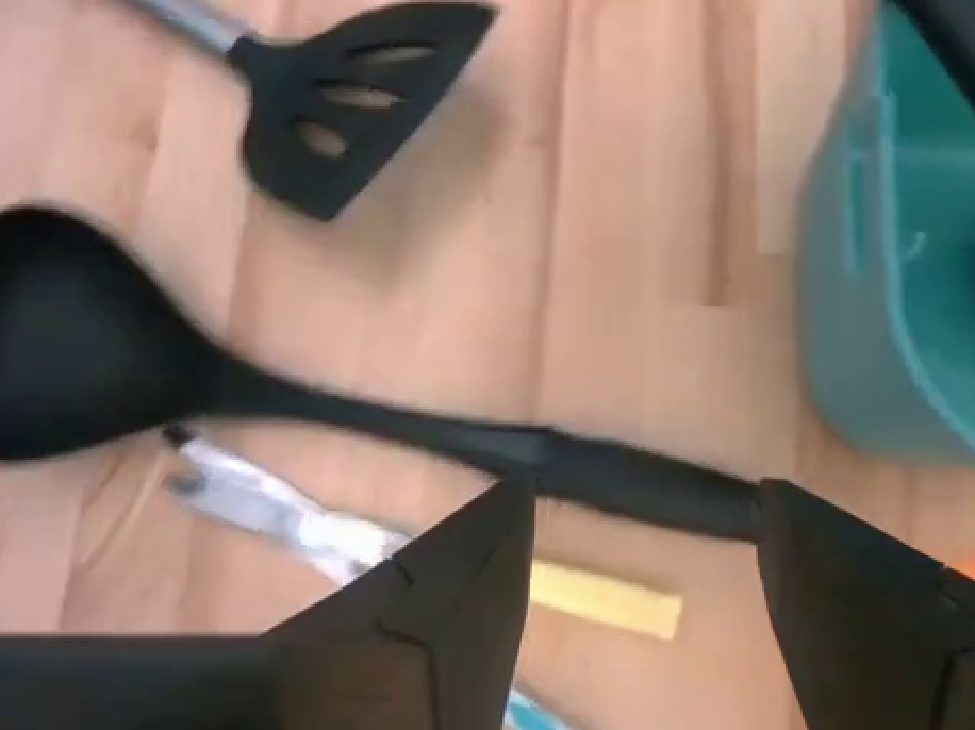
Suppose the camera faces due south. Is the yellow stick seen at (603,601) on the east or west side of the slotted spatula seen at (354,96)?

west

Ranked by vertical place in the image, with rank 1 nearest the top edge, which of the black ladle seen at (237,384) or the slotted spatula seen at (354,96) has the higher-numbered rank?

the black ladle

If the black ladle seen at (237,384) started tipping sideways toward the yellow stick seen at (603,601), which side of the black ladle seen at (237,384), right or left as the camera sees it, would need a brace?

right

Gripper's leading side when heading for the slotted spatula seen at (354,96), camera view: right or left?

left

Counting pixel rows from the top of the image, which of the black ladle seen at (237,384) or the yellow stick seen at (603,601) has the higher row index?

the yellow stick

